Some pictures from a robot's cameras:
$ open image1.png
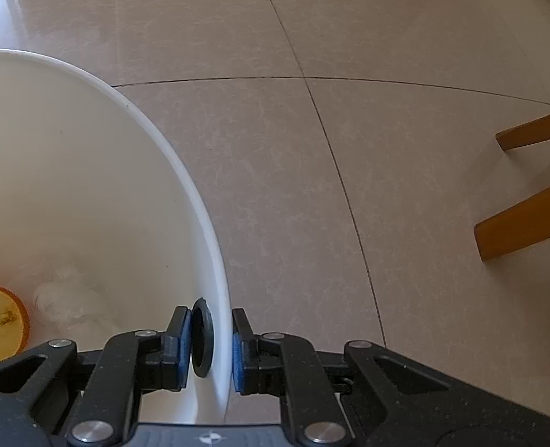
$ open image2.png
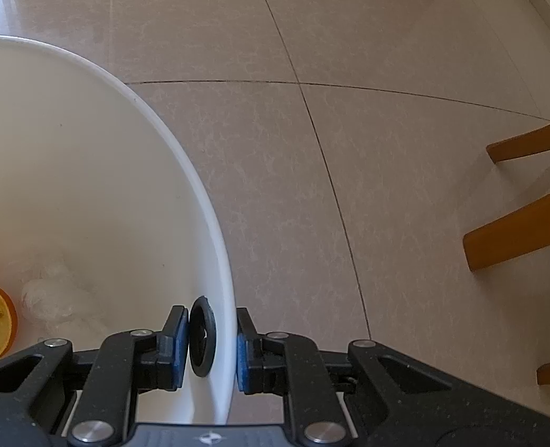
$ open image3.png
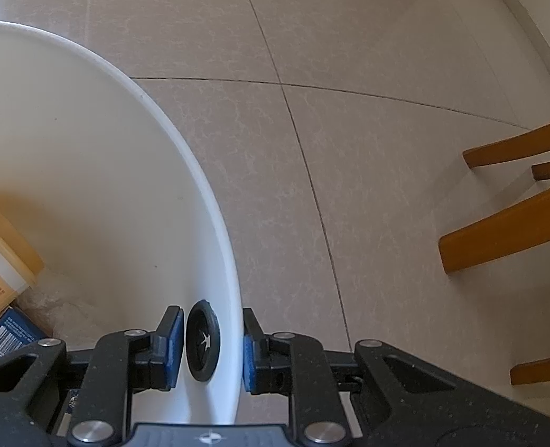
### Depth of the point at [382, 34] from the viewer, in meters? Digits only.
0.764

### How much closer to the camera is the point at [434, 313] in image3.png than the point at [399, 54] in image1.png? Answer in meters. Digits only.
0.096

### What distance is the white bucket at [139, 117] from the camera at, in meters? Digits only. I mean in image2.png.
0.136

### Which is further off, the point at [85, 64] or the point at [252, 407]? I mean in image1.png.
point at [85, 64]

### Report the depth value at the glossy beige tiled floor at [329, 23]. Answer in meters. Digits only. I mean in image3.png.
0.689

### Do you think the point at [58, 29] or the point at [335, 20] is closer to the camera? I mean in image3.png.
point at [58, 29]

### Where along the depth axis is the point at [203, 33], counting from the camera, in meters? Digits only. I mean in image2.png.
0.537

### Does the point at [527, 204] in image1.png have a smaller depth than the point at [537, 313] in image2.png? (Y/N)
Y

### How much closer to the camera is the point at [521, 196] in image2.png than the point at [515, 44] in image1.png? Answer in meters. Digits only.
0.188

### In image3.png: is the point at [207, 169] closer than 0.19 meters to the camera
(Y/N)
N

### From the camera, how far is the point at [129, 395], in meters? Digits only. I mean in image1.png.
0.066

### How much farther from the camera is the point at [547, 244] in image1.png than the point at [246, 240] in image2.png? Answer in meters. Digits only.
0.204

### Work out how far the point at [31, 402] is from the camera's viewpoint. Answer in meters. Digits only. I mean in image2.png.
0.057

